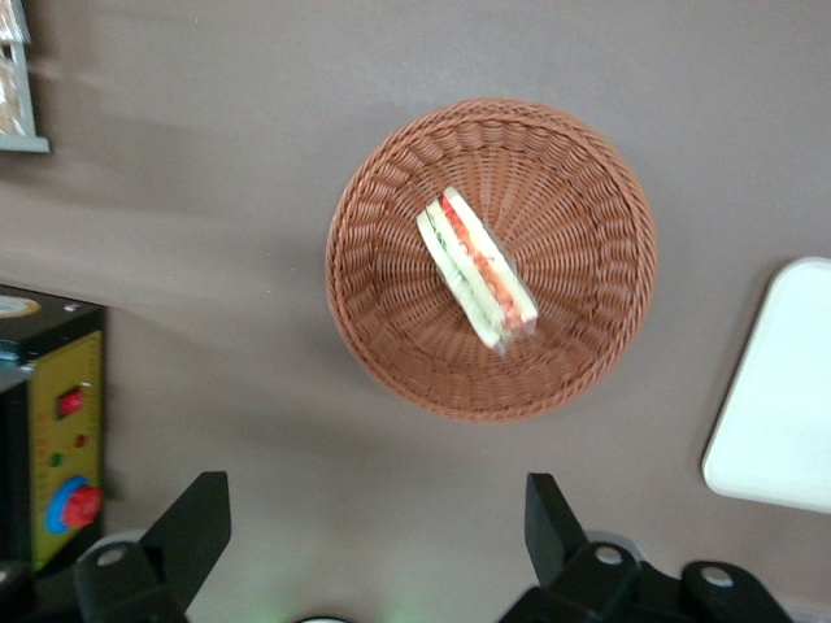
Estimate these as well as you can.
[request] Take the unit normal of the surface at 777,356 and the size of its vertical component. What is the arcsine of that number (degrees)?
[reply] 89 degrees
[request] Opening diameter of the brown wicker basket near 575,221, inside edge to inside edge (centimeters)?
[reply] 27.3 centimetres
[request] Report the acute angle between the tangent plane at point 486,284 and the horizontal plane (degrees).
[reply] 47 degrees
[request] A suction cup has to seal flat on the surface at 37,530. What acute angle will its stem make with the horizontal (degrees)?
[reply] 12 degrees
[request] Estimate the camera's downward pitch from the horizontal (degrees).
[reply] 74 degrees
